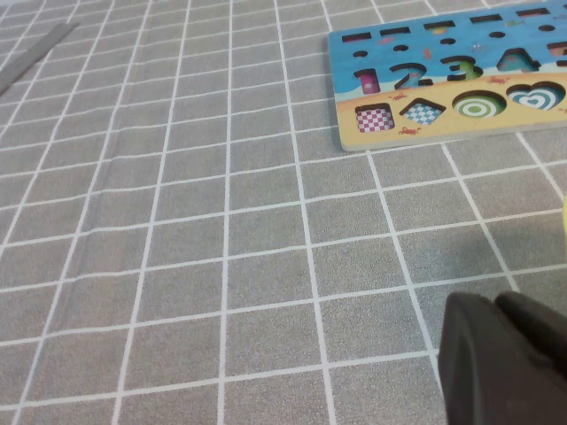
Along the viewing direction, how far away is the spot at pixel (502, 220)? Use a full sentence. The depth of the spot at pixel (502, 220) is 29.4 centimeters.
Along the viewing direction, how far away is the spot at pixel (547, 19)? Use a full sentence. The depth of the spot at pixel (547, 19) is 44.9 centimeters.
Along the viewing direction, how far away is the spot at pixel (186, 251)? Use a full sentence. The depth of the spot at pixel (186, 251) is 31.7 centimeters.
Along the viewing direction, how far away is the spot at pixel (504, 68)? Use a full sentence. The depth of the spot at pixel (504, 68) is 40.7 centimeters.
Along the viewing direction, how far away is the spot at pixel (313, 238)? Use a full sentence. The depth of the spot at pixel (313, 238) is 30.7 centimeters.
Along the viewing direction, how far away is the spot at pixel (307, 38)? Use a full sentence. The depth of the spot at pixel (307, 38) is 50.4 centimeters.
